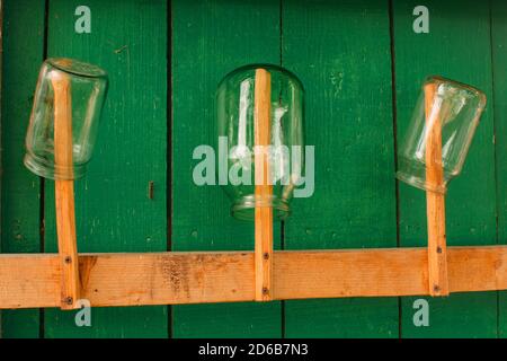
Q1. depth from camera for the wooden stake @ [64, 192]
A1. 105.8 cm

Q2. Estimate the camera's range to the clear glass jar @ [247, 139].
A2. 114.2 cm

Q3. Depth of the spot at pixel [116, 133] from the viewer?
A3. 122.9 cm

